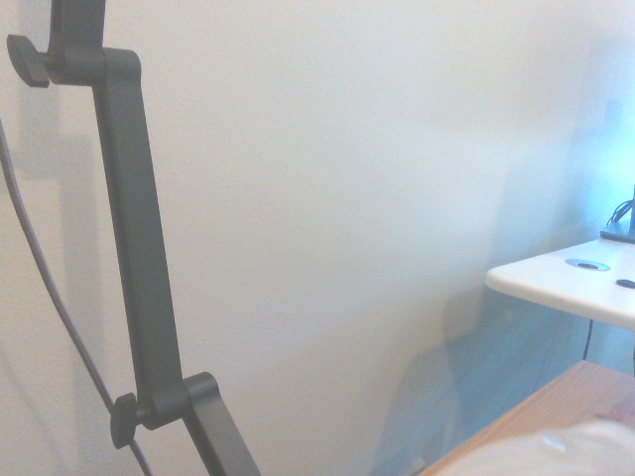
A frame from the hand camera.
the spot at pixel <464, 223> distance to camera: 97 cm
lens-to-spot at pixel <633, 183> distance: 152 cm
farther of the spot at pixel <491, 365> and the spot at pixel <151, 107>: the spot at pixel <491, 365>
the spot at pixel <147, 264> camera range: 40 cm
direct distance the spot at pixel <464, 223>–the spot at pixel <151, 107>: 59 cm
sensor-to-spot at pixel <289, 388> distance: 75 cm
